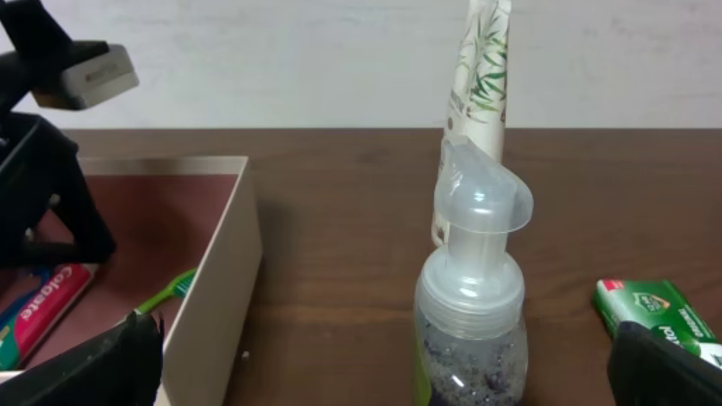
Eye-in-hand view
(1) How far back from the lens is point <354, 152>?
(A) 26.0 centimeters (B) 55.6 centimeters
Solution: B
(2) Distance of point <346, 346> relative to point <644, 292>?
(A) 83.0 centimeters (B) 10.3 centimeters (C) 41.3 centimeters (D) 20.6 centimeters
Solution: D
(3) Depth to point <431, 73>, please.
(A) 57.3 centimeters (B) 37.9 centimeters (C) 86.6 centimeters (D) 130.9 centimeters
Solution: A
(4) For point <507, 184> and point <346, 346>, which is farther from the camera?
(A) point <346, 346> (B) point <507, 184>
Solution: A
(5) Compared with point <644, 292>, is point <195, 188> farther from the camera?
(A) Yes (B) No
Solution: A
